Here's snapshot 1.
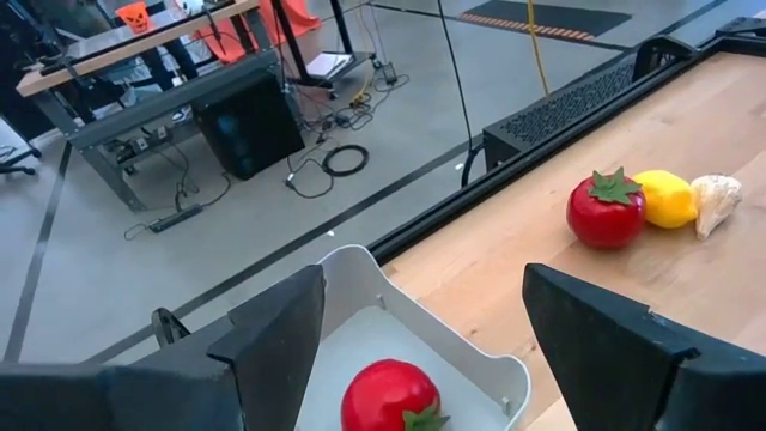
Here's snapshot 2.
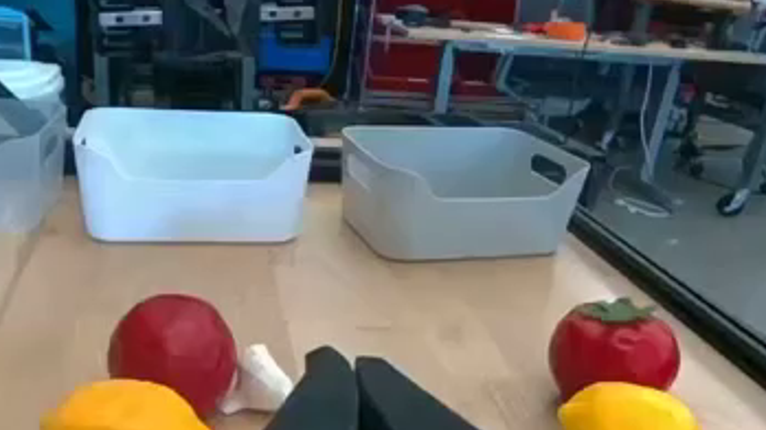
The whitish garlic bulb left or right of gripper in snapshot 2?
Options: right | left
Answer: left
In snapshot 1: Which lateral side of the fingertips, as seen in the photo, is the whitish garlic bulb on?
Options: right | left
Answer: right
